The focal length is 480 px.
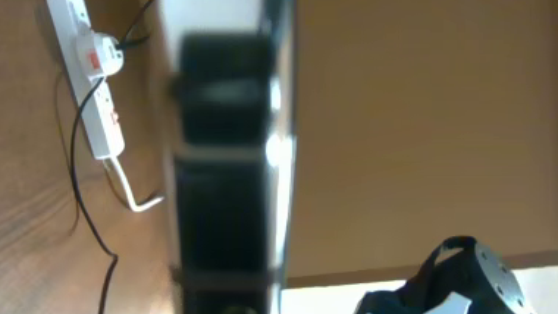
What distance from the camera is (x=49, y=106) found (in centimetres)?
51.6

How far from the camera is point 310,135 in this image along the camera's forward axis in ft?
3.197

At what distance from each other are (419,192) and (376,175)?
9.3cm

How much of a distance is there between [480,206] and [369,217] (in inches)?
8.63

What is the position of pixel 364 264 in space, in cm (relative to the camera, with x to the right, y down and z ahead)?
(18.5, 23.4, 103.3)

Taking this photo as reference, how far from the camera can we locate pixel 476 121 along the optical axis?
0.941 metres

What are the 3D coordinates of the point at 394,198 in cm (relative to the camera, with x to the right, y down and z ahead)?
(23.3, 8.7, 98.9)

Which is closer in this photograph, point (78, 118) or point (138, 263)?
point (78, 118)

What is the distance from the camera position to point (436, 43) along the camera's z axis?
91.6 centimetres

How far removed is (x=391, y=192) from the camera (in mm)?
987

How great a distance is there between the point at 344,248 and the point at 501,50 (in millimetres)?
484

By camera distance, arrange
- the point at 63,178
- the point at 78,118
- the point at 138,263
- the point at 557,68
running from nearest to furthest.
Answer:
the point at 63,178
the point at 78,118
the point at 138,263
the point at 557,68

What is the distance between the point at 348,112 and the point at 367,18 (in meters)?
0.175

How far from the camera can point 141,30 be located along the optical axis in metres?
0.922

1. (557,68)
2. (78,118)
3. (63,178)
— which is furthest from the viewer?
(557,68)

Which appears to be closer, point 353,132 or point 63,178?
point 63,178

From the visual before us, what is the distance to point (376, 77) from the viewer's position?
937 mm

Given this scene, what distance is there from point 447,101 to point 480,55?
3.91 inches

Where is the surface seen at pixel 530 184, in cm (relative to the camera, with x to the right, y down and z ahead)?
(48.9, 5.5, 96.0)

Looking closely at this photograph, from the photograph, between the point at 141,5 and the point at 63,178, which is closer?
the point at 63,178

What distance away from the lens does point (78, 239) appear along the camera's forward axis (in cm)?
51.9

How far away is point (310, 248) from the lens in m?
1.036

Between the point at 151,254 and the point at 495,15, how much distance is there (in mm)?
732
